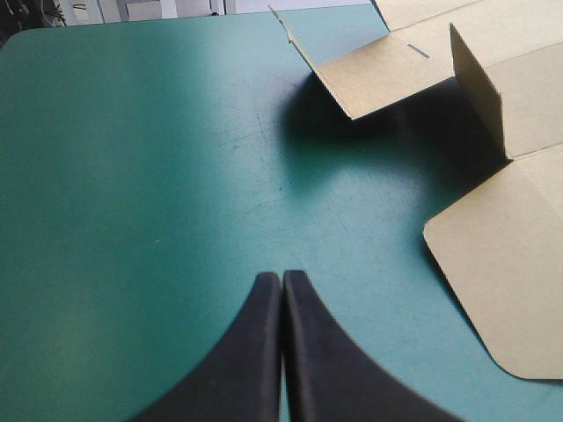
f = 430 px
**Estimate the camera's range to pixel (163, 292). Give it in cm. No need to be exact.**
About 32 cm.

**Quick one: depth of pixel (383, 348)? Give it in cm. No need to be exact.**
That's 29 cm.

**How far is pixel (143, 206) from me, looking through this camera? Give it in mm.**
About 389 mm from the camera.

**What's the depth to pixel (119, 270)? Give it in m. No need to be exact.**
Close to 0.34 m.

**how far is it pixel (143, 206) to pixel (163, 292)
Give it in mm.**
97 mm or so.

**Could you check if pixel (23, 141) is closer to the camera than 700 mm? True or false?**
True

